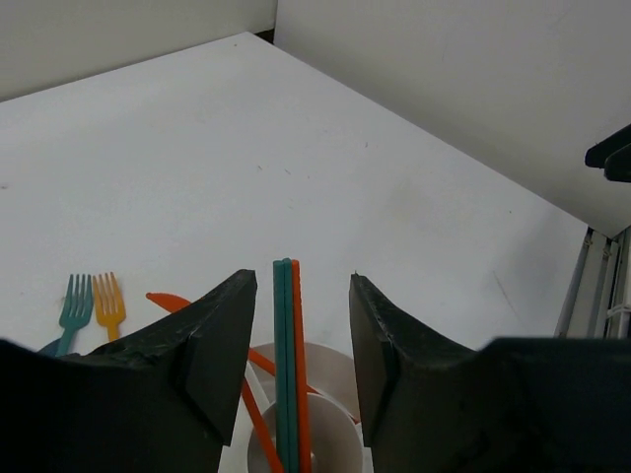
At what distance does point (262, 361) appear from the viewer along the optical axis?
24.8 centimetres

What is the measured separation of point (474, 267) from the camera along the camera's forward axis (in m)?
0.47

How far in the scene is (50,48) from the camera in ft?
1.63

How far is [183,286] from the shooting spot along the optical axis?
1.217ft

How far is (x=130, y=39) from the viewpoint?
0.58m

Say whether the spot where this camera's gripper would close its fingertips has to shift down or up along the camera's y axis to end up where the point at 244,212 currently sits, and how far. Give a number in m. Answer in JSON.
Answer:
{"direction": "up", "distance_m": 0.049}

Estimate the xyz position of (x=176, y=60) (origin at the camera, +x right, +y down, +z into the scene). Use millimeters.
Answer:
(-228, -296, 632)

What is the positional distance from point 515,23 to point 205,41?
1.654ft

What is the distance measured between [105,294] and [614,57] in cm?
66.3

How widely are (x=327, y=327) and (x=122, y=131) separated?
1.196 ft

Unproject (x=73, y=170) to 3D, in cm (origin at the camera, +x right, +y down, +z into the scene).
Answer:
(-27.5, -7.8, 43.6)

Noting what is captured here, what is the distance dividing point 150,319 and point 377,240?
26.0 cm

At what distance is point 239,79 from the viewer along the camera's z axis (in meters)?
0.63

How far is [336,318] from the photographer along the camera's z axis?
1.253 feet

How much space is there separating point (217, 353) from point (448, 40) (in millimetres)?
658

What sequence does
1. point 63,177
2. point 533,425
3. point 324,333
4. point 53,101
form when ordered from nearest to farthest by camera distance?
point 533,425, point 324,333, point 63,177, point 53,101

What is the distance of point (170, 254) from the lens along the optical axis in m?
0.39

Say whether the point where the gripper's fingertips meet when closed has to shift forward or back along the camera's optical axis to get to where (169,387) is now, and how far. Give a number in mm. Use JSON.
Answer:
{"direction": "back", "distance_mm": 81}

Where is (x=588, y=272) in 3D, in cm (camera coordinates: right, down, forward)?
(37.4, 4.5, 52.6)

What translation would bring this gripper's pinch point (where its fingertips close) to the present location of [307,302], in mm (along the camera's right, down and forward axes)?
(-2, 45, 238)

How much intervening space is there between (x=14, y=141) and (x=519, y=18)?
67.1cm

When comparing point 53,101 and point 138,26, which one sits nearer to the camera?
point 53,101

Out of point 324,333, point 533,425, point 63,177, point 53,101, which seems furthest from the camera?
point 53,101

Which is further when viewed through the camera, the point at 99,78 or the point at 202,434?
the point at 99,78

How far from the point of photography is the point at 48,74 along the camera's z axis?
0.51 m

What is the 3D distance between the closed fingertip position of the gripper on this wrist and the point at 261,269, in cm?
25.8

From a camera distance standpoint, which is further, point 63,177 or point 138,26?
point 138,26
